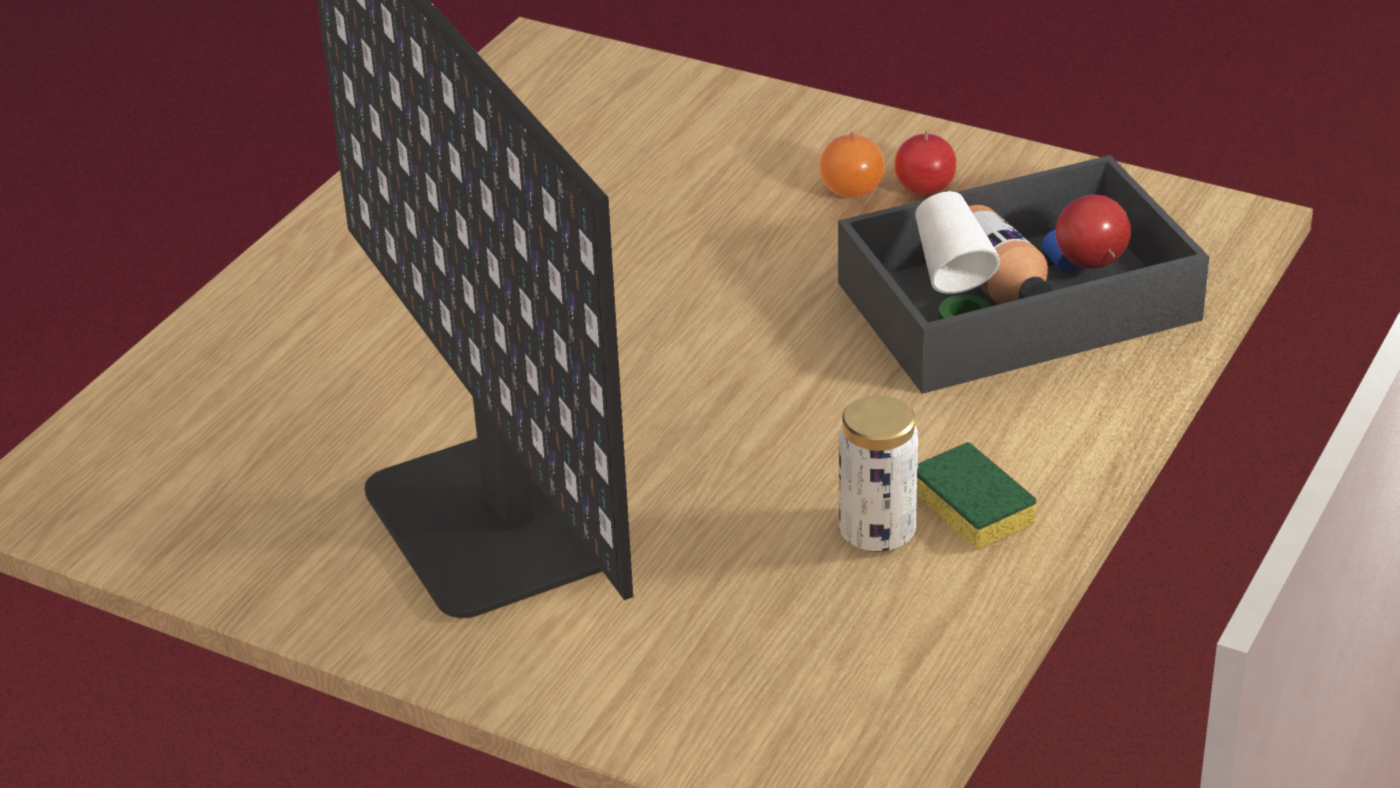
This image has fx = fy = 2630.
foreground pick, the monitor at [489, 306] vs the cup at [954, 244] = The monitor.
farther target (point [919, 141], the jar at [878, 473]) = Point [919, 141].
spatial distance the jar at [878, 473] to point [1054, 281] = 0.46 m.
